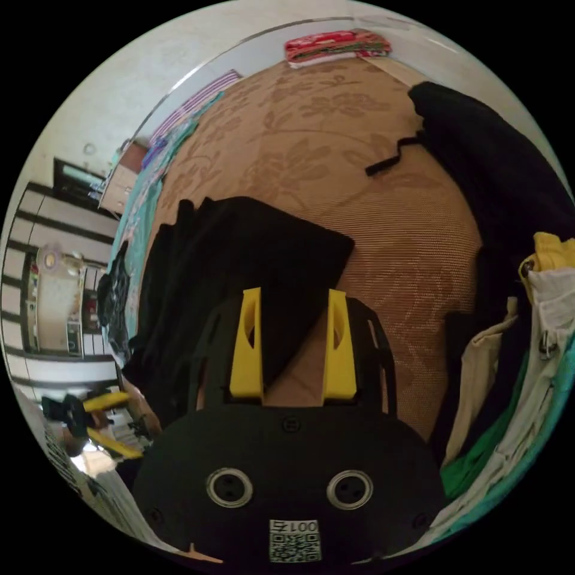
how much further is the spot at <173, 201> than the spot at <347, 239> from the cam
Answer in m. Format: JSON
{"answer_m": 0.228}
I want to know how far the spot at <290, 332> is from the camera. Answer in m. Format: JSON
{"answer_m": 0.183}
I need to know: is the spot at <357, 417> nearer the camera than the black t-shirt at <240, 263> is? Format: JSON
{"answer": true}
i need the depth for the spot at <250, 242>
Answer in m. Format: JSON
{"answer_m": 0.220}
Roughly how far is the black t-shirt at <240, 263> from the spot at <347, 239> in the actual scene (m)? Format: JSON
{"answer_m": 0.142}
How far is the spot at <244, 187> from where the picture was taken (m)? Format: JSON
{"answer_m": 0.262}
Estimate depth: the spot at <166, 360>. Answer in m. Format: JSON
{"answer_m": 0.281}
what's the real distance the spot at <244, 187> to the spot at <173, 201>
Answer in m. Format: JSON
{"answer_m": 0.317}
